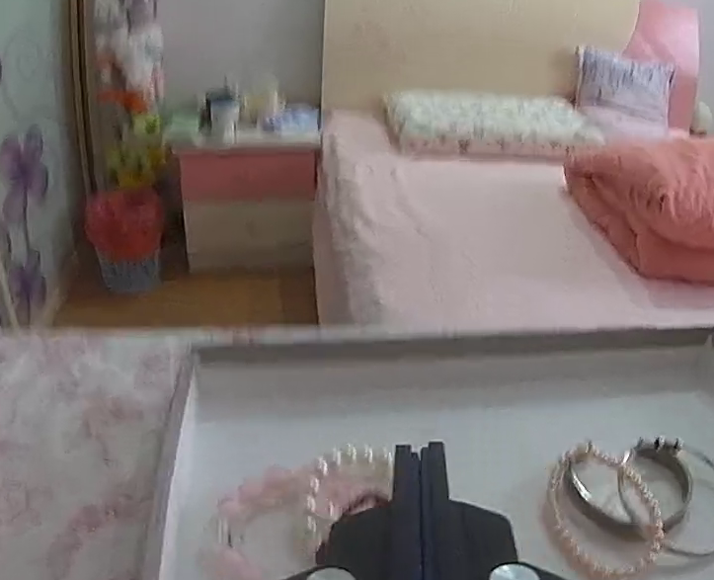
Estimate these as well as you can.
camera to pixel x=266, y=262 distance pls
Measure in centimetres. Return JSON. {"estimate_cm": 202.6}
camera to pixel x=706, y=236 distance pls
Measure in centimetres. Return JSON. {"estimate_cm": 106.0}
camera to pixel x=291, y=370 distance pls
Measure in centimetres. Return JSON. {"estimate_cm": 32.6}
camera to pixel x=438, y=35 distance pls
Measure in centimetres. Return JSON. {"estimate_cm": 200.1}
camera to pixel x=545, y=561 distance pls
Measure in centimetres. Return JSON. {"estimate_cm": 23.3}
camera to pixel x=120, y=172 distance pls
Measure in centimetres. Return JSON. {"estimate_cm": 196.3}
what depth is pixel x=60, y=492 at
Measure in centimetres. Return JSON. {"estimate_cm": 26.0}
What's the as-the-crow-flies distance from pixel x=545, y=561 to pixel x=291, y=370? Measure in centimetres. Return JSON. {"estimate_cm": 16.5}
